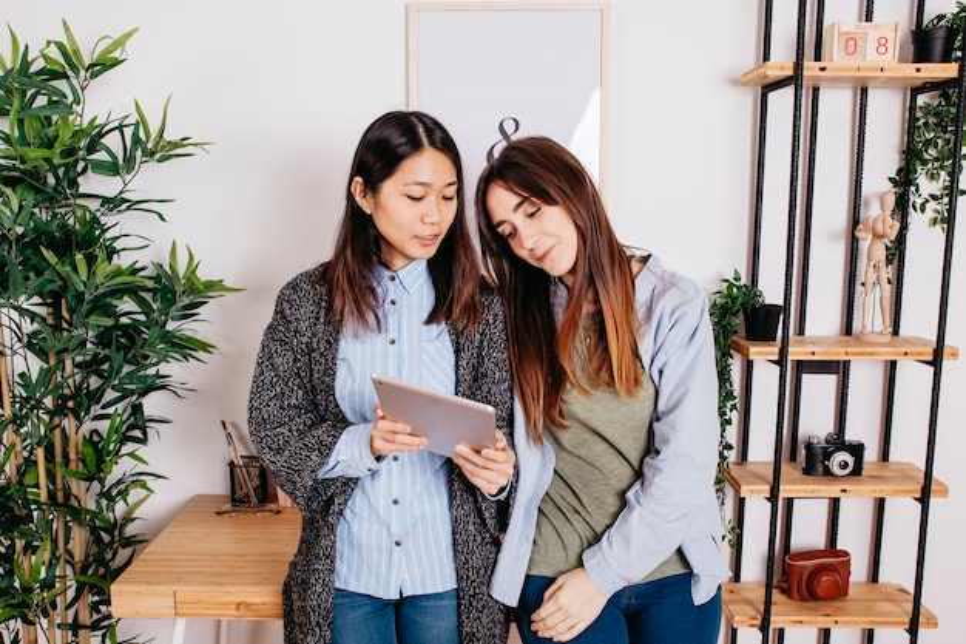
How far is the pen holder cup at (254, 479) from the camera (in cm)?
217.6
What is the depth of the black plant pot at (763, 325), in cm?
200.4
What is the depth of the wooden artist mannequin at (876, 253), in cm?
203.7
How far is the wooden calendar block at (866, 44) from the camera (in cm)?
191.8
